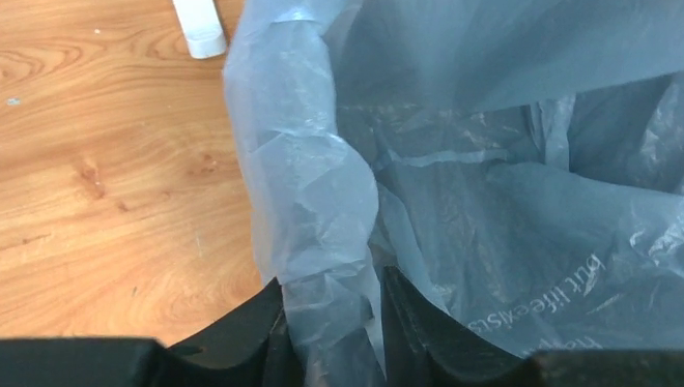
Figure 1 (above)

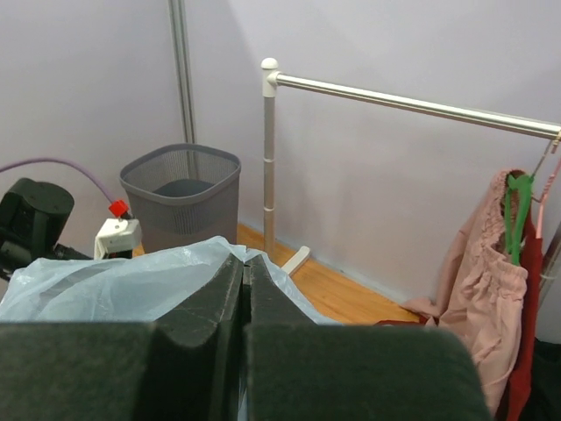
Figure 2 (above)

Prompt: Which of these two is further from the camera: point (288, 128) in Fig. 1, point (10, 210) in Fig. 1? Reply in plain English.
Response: Depth comparison of point (288, 128) in Fig. 1 and point (10, 210) in Fig. 1: the farther is point (10, 210) in Fig. 1.

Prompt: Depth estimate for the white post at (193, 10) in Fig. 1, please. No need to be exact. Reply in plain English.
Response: The white post at (193, 10) in Fig. 1 sits 35 cm from the camera.

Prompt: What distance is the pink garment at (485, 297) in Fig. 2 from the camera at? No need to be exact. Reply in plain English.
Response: The pink garment at (485, 297) in Fig. 2 appears at a camera distance of 48 cm.

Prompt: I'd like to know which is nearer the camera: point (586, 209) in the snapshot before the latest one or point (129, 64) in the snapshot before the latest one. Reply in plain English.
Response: Looking at point (586, 209) in the snapshot before the latest one and point (129, 64) in the snapshot before the latest one, the camera sits closer to point (586, 209) in the snapshot before the latest one.

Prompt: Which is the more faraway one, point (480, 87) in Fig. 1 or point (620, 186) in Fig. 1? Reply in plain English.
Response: Between point (480, 87) in Fig. 1 and point (620, 186) in Fig. 1, the one lying at greater depth is point (480, 87) in Fig. 1.

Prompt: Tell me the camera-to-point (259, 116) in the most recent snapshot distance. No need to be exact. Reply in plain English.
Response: Seen from the camera, point (259, 116) in the most recent snapshot lies at a depth of 99 cm.

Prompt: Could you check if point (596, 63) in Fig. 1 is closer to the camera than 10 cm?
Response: no

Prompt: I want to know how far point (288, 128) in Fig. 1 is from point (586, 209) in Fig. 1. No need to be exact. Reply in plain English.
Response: The actual distance between point (288, 128) in Fig. 1 and point (586, 209) in Fig. 1 is close to 26 cm.

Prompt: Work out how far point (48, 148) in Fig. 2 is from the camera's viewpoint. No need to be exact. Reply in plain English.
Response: From the lens, point (48, 148) in Fig. 2 is about 86 cm away.

